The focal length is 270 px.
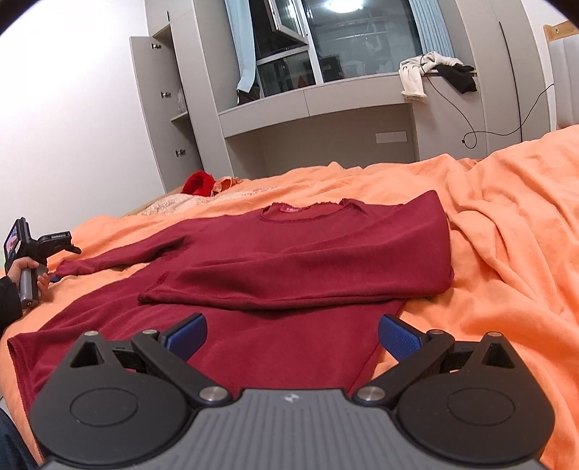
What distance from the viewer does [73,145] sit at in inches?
47.25

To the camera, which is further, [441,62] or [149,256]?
[441,62]

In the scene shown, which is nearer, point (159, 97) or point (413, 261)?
point (413, 261)

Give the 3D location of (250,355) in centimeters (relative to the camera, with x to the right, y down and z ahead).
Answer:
(-3.1, 7.7, 18.9)

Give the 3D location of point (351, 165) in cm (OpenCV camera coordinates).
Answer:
(46.8, -69.3, 205.3)

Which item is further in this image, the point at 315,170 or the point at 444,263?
the point at 315,170

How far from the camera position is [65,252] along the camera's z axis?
21.81 inches

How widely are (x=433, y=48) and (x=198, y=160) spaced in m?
2.147

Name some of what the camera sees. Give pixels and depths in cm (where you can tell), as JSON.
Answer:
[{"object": "shirt", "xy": [308, 246]}, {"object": "orange bed cover", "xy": [507, 253], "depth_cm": 19.6}]

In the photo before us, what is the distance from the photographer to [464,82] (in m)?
1.050

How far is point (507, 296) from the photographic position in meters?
0.159

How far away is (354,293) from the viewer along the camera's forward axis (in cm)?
22.1

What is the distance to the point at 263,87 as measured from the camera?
2096mm

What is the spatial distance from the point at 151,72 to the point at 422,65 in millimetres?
2011

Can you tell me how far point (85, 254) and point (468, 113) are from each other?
1.839 meters

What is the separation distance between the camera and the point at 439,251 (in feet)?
0.736

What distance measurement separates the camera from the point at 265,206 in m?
0.563

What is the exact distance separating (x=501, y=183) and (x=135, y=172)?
206.4 cm
